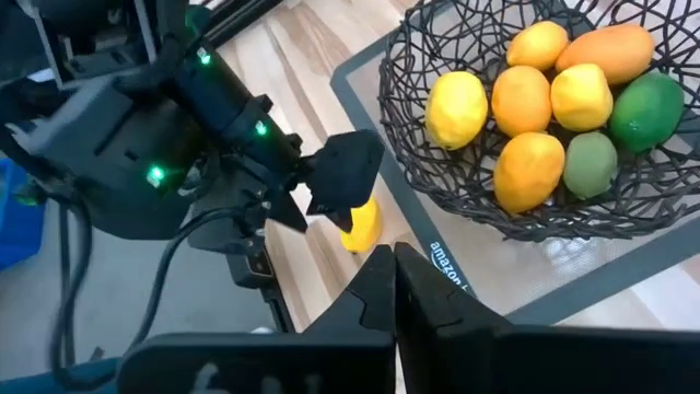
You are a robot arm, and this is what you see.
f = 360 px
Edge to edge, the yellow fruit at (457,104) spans 6.1cm.
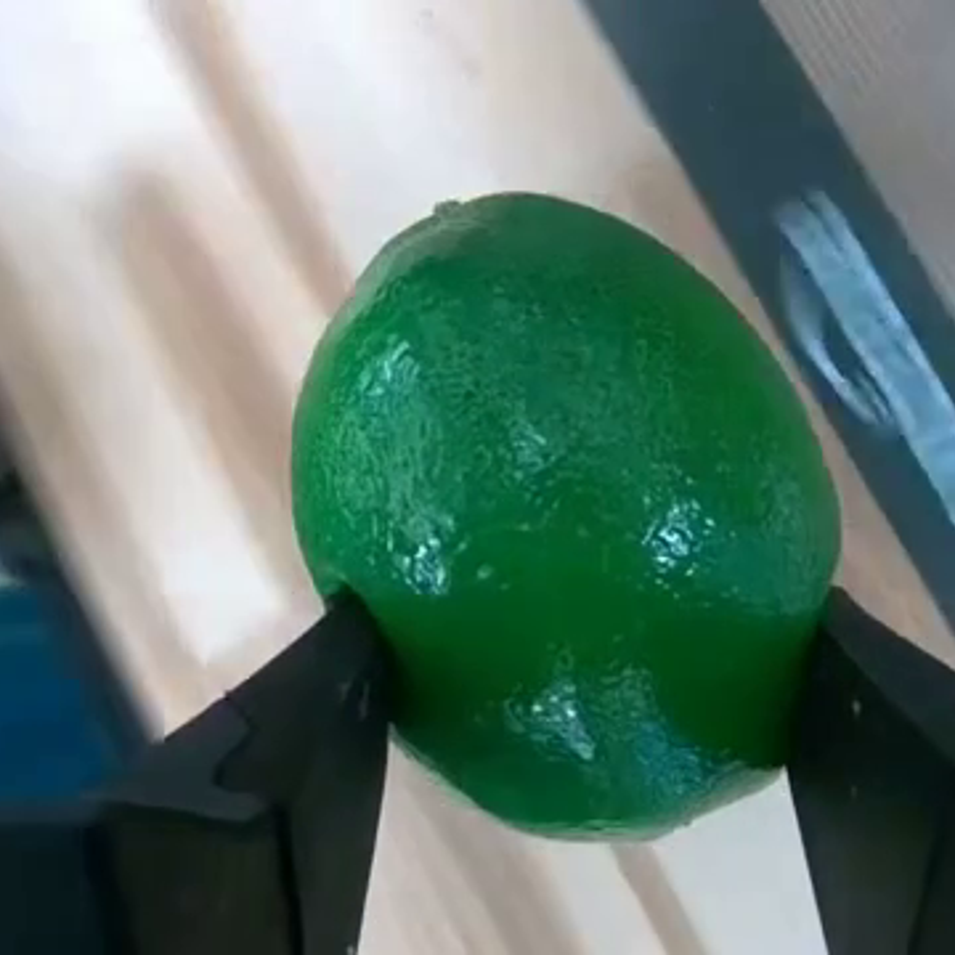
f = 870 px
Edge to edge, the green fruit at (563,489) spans 5.4cm.
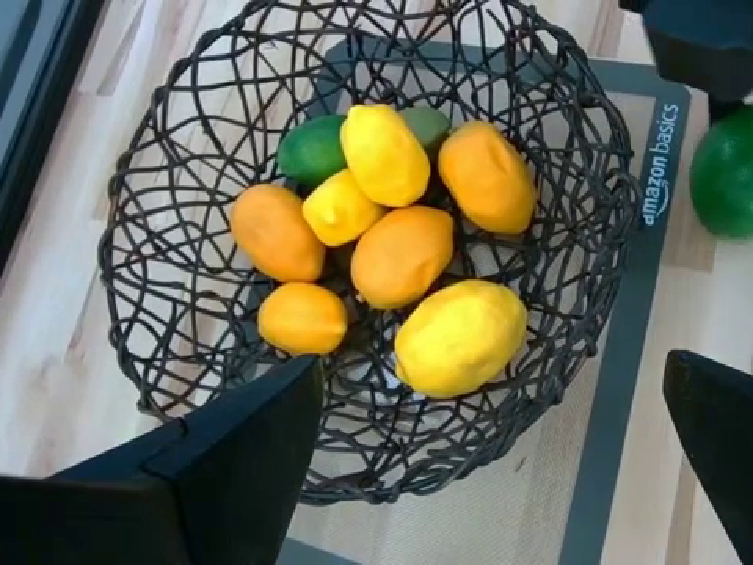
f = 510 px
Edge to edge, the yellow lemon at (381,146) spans 4.4cm.
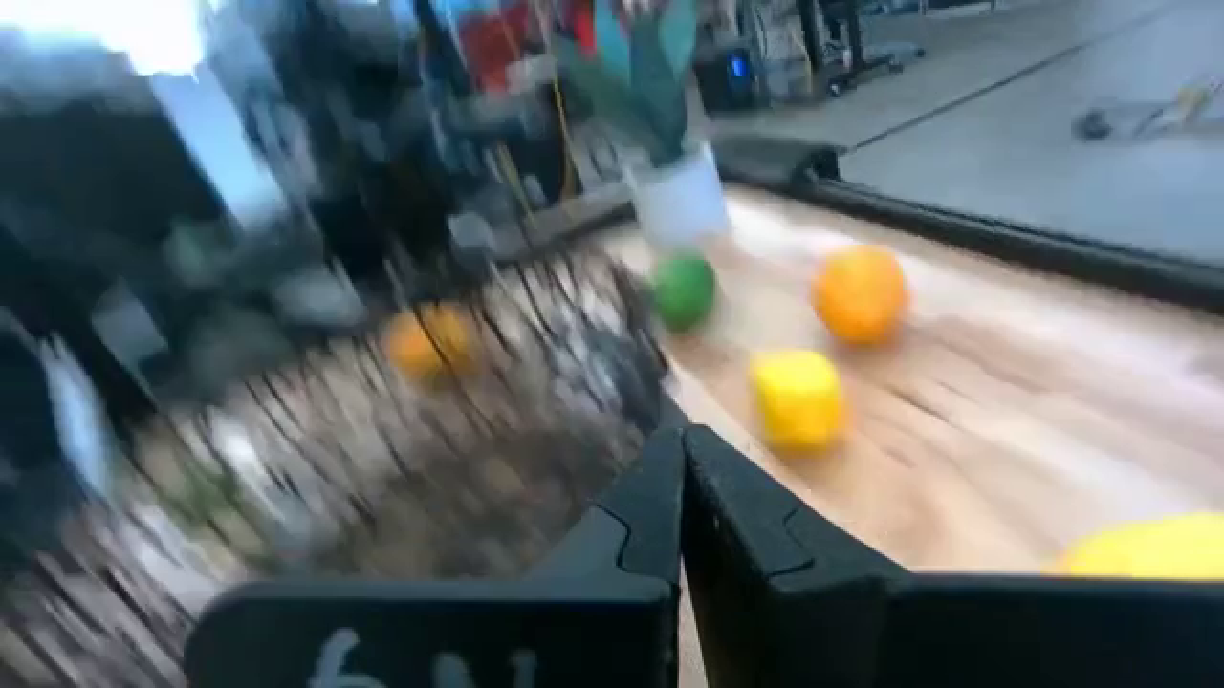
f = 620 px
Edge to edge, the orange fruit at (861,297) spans 5.8cm.
